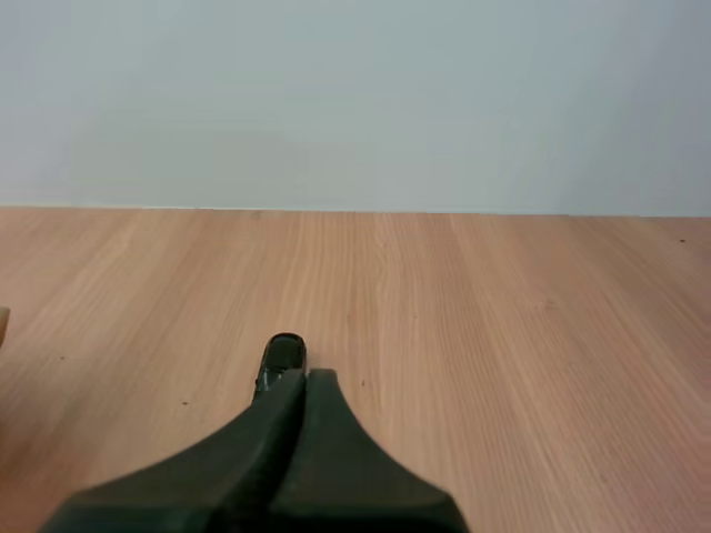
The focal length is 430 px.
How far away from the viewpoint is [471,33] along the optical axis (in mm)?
384

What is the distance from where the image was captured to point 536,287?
0.375m

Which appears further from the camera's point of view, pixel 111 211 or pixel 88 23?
pixel 111 211

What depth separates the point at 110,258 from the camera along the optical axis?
1.309ft

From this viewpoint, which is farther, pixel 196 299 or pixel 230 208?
pixel 230 208

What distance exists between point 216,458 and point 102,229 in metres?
0.455

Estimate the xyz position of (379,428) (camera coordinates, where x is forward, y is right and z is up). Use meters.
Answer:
(0.256, 0.013, -0.094)

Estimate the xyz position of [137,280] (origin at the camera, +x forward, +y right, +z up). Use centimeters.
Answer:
(37.2, -19.2, -0.8)

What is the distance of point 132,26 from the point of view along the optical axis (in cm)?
37.9

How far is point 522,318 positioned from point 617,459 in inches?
4.80

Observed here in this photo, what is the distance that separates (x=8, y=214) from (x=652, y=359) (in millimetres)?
625

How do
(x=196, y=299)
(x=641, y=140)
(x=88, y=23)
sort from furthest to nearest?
(x=641, y=140)
(x=88, y=23)
(x=196, y=299)

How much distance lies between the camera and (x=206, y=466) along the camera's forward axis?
0.061 metres

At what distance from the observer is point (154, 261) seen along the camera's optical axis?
1.302 ft

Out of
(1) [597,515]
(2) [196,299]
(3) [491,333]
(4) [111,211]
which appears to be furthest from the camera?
(4) [111,211]

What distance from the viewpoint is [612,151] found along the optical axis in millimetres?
447

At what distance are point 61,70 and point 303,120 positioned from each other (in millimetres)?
229

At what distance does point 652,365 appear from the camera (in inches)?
11.85

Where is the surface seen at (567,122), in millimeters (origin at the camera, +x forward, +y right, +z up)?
(430, 210, 149)

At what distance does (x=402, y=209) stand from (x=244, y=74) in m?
0.211

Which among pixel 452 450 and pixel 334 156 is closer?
pixel 452 450

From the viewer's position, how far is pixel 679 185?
46.9 cm

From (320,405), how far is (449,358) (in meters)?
0.225
